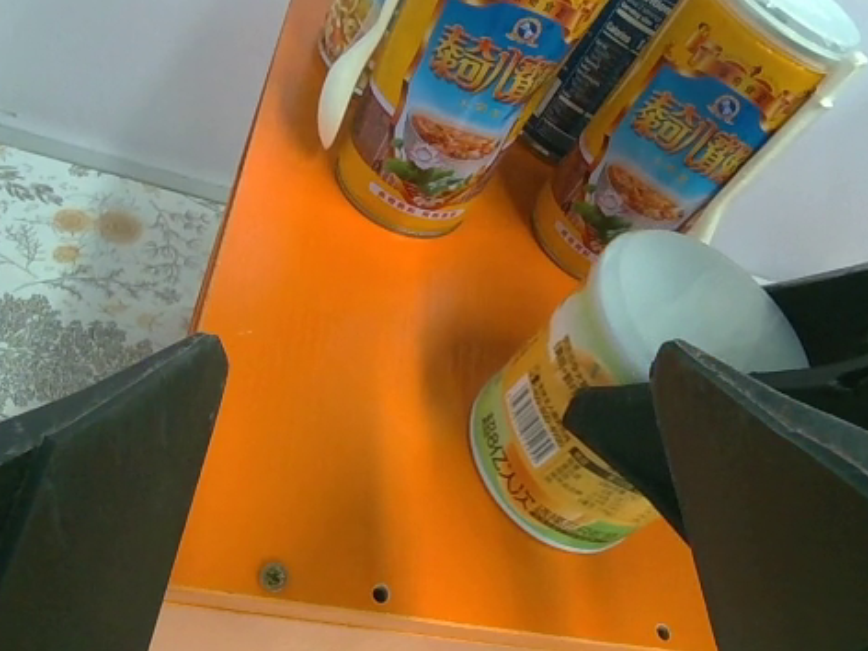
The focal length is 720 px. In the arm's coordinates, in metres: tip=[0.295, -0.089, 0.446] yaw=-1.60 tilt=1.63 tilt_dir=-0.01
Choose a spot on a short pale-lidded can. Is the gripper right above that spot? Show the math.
Short pale-lidded can: at (543, 429)
Spot straight below the gripper: (299, 523)
Gap right in the picture ≈ 0.061 m
Gap up in the picture ≈ 0.024 m
Picture right, in the arm's axes = (cos(yaw), sin(yaw)) = (cos(-1.60), sin(-1.60)) = (-0.029, -1.000)
Picture up, in the arm's axes = (-sin(yaw), cos(yaw)) = (1.000, -0.029)
Move = gap right × picture right + gap up × picture up = 0.061 × (-0.029, -1.000) + 0.024 × (1.000, -0.029) = (0.022, -0.062) m
Goal = tip + move = (0.295, -0.089) + (0.022, -0.062) = (0.317, -0.151) m
Length of the move = √(0.022² + (-0.062)²) = 0.066 m
Lined up (within 0.02 m)? 0.066 ≥ 0.02, so no
